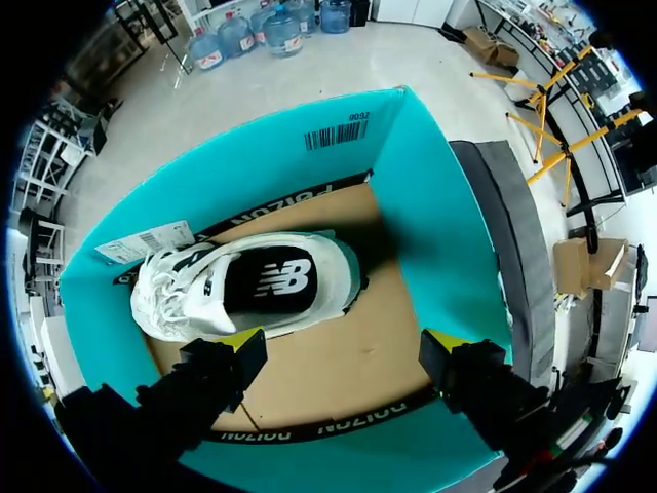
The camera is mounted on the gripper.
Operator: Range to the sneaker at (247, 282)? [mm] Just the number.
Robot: 188
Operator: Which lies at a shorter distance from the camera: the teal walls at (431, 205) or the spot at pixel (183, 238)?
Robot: teal walls at (431, 205)
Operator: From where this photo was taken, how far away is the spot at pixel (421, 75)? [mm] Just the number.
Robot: 1145
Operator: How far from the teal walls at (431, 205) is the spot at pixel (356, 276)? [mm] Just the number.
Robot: 69
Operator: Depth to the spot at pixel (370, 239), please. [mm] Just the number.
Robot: 236
